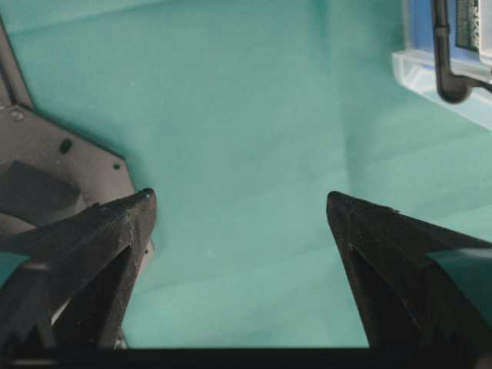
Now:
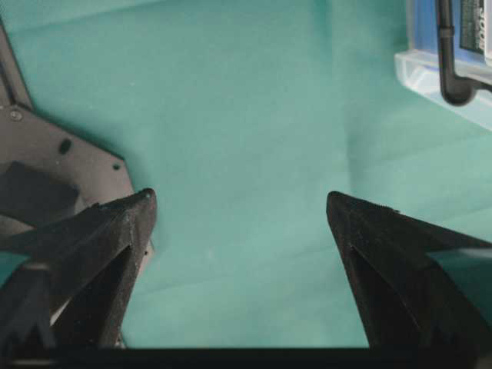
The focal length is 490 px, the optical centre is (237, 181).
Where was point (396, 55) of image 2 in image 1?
[393, 54]
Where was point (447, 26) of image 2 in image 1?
[443, 25]
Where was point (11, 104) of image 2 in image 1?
[12, 104]
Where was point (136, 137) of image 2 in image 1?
[136, 137]
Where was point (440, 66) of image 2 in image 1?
[436, 64]
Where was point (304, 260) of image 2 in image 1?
[303, 259]
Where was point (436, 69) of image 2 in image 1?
[432, 68]
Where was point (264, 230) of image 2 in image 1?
[263, 229]
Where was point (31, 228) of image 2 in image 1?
[33, 228]
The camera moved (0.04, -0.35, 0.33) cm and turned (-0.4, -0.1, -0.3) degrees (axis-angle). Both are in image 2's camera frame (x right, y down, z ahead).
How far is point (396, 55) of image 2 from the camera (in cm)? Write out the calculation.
Same point in image 1: (393, 54)
Lens distortion: small
With the camera's turn undone = (393, 54) rotated by (0.4, 0.1, 0.3) degrees = (395, 51)
Parallax in y = 51 - 55 = -4 px, too small to triangulate
Estimated depth ≈ 39.3 cm
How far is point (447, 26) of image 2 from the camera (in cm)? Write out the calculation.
Same point in image 1: (443, 25)
Lens distortion: small
With the camera's turn undone = (443, 25) rotated by (0.4, 0.1, 0.3) degrees = (445, 22)
Parallax in y = 22 - 26 = -4 px, too small to triangulate
Estimated depth ≈ 29.4 cm
